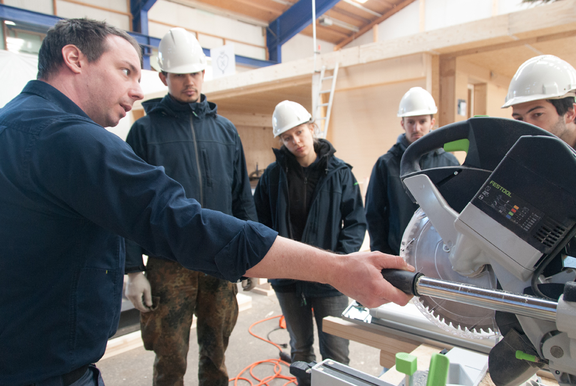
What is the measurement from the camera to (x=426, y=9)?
9531mm

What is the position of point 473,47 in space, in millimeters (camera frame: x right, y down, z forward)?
(1639, -1290, 3287)

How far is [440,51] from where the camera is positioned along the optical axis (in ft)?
11.1

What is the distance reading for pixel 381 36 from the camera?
1130cm

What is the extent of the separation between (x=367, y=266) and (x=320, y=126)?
3684 millimetres

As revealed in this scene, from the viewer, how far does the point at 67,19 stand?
101cm

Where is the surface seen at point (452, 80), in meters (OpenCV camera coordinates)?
(1.64, -1.12, 3.71)

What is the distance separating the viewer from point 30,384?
0.82 m

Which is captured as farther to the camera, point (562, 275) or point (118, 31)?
point (118, 31)

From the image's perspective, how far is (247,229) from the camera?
793mm

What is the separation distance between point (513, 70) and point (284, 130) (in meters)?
3.81

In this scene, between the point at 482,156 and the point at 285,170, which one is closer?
the point at 482,156

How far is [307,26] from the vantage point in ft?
37.4

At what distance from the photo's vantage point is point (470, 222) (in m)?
0.67

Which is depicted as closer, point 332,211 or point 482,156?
point 482,156

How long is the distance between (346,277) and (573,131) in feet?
4.14

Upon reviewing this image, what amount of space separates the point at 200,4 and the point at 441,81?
864 cm

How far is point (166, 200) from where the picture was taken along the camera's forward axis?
0.77 meters

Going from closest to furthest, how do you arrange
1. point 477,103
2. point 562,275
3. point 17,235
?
point 562,275, point 17,235, point 477,103

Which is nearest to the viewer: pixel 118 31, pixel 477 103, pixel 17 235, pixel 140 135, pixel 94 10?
pixel 17 235

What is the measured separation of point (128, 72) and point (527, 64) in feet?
5.11

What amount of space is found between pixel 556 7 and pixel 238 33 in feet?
32.5

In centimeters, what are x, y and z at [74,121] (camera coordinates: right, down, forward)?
(-45, -15, 79)
